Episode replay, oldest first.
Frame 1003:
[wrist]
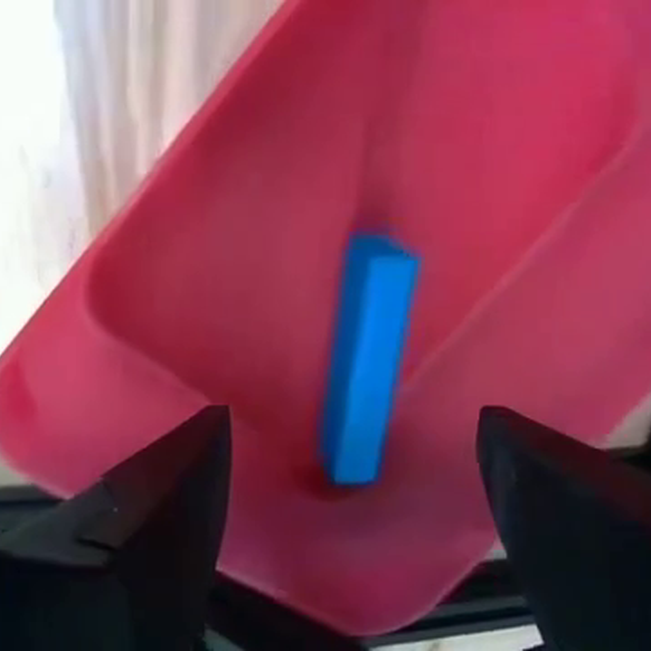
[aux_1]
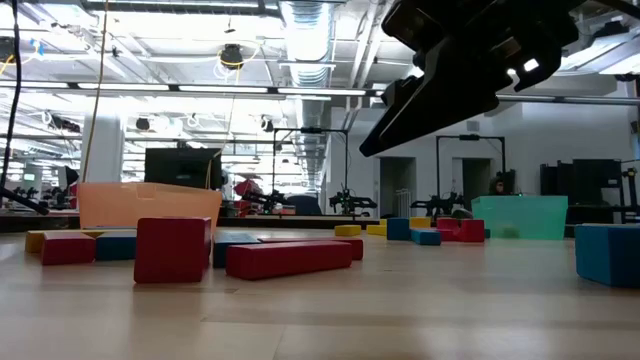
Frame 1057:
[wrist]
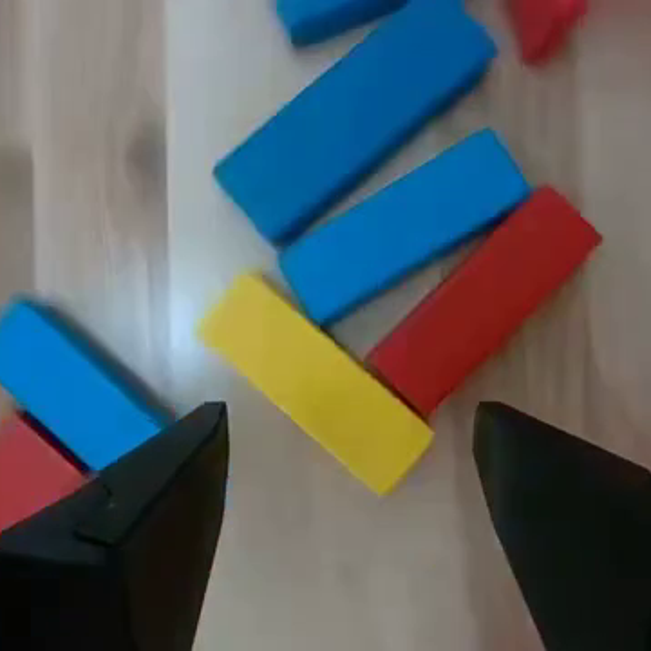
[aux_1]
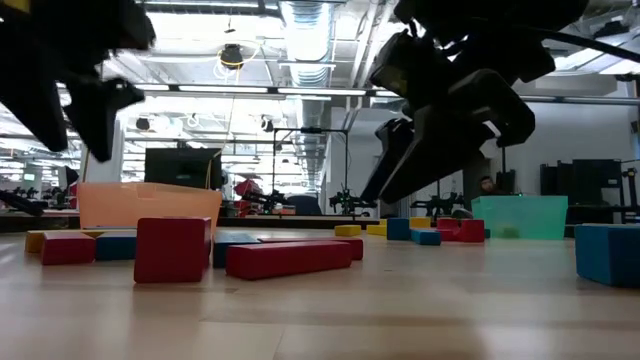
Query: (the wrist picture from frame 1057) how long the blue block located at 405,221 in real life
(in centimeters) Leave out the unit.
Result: 7.5
